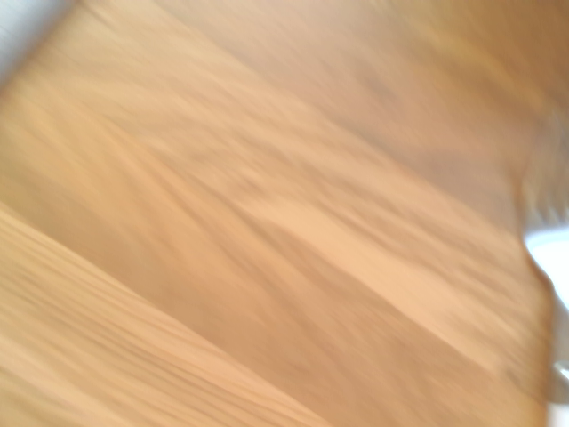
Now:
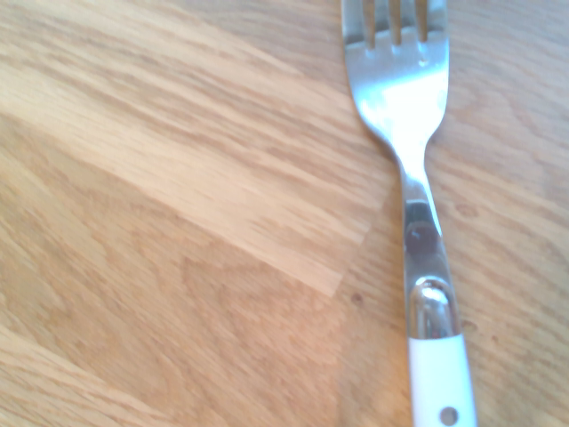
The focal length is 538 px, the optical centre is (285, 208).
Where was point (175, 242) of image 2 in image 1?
[390, 323]
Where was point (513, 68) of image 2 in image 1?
out of view
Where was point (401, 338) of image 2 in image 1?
[536, 404]
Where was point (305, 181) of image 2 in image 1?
[483, 291]
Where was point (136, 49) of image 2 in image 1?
[380, 191]
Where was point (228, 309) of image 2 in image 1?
[421, 373]
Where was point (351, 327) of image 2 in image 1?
[504, 394]
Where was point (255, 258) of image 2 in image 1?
[444, 340]
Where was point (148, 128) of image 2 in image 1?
[381, 244]
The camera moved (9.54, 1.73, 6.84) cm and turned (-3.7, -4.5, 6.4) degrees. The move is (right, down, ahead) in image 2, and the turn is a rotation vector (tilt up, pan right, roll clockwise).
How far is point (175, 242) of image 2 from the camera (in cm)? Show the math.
Same point in image 1: (390, 323)
Lens distortion: small
Without the rotation = (390, 323) rotated by (3.7, 4.5, -6.4) degrees = (444, 274)
Shift in x = 444 - 175 = 269 px
Pixels from centre = 444 - 285 = 159 px
Depth = (focal length * move right - pixels from centre * move ahead) / shift = (538 * 9.54 - 159 * 6.84) / 269 = (5132.52 - 1087.56) / 269 = 4044.96 / 269 = 15.0 cm
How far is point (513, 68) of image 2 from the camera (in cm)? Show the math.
Same point in image 1: out of view, so can't triangulate
Depth by eye ~ 14.2 cm
